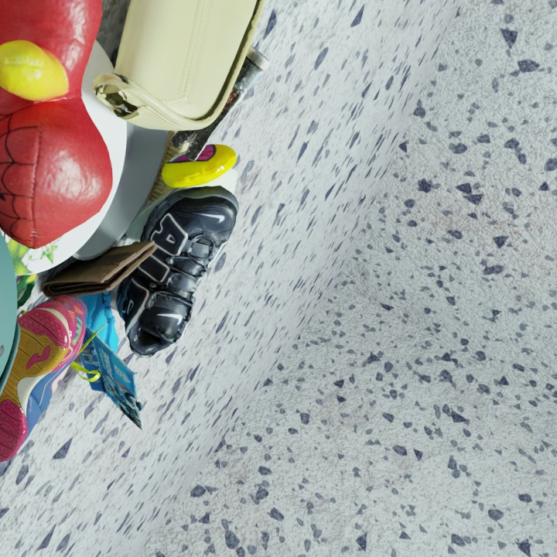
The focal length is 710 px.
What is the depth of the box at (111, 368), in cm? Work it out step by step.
Edges: (99, 293), (140, 428)
Real size across the line of sight ≈ 19.4 cm
Apparent size = sqrt((140 - 99)^2 + (428 - 293)^2) = 141 px
Distance = focal length * real size / apparent size = 710 * 19.4 / 141 = 97.7 cm
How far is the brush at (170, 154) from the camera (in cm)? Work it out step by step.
Edges: (180, 131), (157, 200)
Real size across the line of sight ≈ 9.5 cm
Apparent size = sqrt((180 - 157)^2 + (200 - 131)^2) = 73 px
Distance = focal length * real size / apparent size = 710 * 9.5 / 73 = 92.4 cm
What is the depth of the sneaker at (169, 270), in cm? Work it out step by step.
Edges: (217, 185), (134, 352)
Real size across the line of sight ≈ 23.2 cm
Apparent size = sqrt((217 - 134)^2 + (352 - 185)^2) = 186 px
Distance = focal length * real size / apparent size = 710 * 23.2 / 186 = 88.6 cm
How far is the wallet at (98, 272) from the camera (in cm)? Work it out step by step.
Edges: (41, 290), (156, 248)
Real size across the line of sight ≈ 14.6 cm
Apparent size = sqrt((156 - 41)^2 + (290 - 248)^2) = 122 px
Distance = focal length * real size / apparent size = 710 * 14.6 / 122 = 85.0 cm
